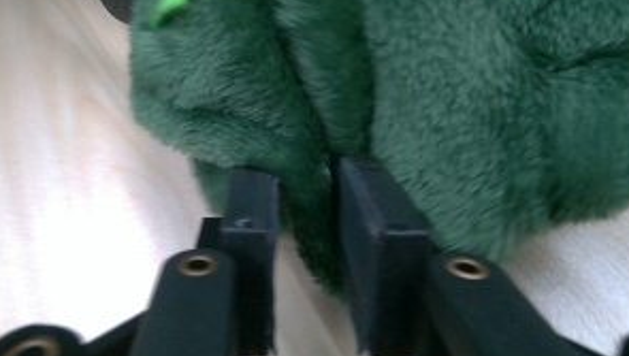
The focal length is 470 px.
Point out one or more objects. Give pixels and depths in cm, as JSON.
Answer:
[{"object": "plush", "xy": [468, 39], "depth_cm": 10.5}]

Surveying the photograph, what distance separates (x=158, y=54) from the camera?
0.108 m

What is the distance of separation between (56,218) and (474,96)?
0.133m

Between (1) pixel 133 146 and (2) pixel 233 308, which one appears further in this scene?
(1) pixel 133 146

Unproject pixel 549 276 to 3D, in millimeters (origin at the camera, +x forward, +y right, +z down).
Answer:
(128, 60, 25)

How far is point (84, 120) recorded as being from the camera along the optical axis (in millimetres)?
165

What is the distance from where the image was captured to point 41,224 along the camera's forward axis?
0.483ft

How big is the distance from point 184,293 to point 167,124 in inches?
1.84

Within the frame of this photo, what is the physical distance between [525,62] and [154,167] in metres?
0.112

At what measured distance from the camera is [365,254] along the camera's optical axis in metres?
0.076

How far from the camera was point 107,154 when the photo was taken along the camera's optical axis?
0.514 ft

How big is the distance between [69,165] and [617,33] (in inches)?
6.38

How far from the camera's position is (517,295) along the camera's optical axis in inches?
2.56

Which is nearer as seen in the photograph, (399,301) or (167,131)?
(399,301)

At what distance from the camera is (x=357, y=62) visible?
10.8cm

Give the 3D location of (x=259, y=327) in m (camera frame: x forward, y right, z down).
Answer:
(0.074, -0.009, 0.024)

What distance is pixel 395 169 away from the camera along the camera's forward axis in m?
0.099

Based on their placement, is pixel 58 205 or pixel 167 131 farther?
pixel 58 205
